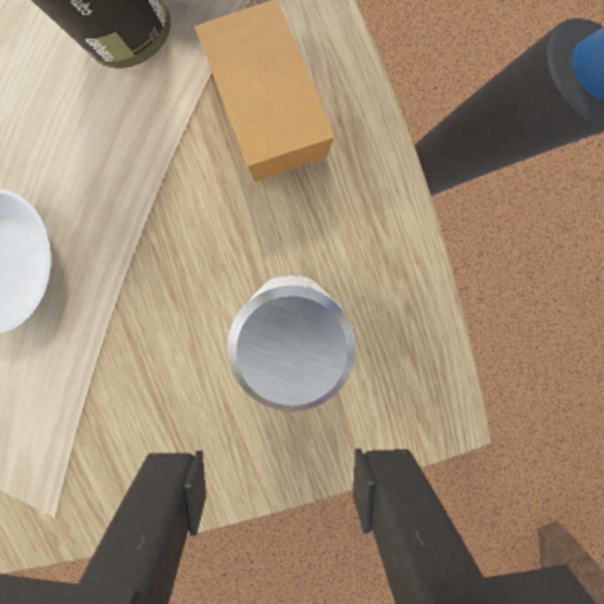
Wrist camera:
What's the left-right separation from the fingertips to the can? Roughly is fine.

The horizontal offset in the image from the tool tip to the can is 6 mm right.

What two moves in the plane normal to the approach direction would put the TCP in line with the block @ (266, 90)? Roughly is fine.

The planar move that aligns the end effector with the block @ (266, 90) is 6 mm left and 133 mm up.

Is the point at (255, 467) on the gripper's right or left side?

Relative to the gripper, the point at (255, 467) is on the left.

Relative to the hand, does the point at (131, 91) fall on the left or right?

To bring the tool in line with the point at (131, 91), nudge it left.

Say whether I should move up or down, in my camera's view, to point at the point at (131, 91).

For the fingers to point right at the point at (131, 91), the wrist-cam view says move up.

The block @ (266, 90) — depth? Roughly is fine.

Seen from the camera, the block @ (266, 90) lies at a depth of 240 mm.

